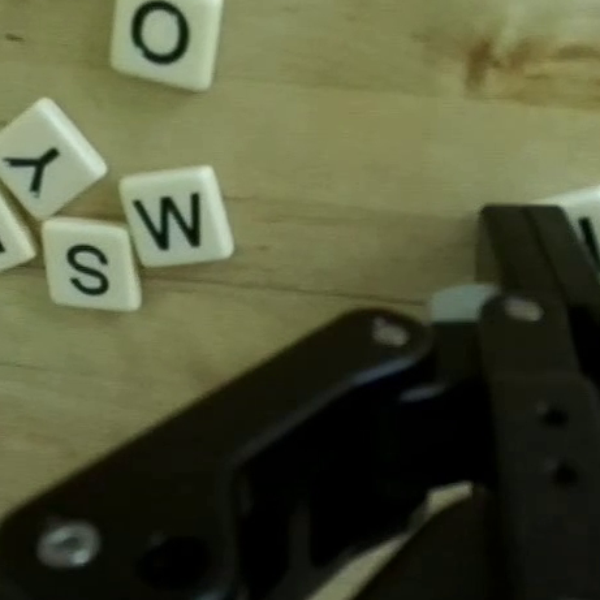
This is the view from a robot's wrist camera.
### Which side should I shove the letters from, right or left, so it slides out of the frame across the closer side edge?
right

### Which edge of the photo, left or right, is the letters farther from?
right

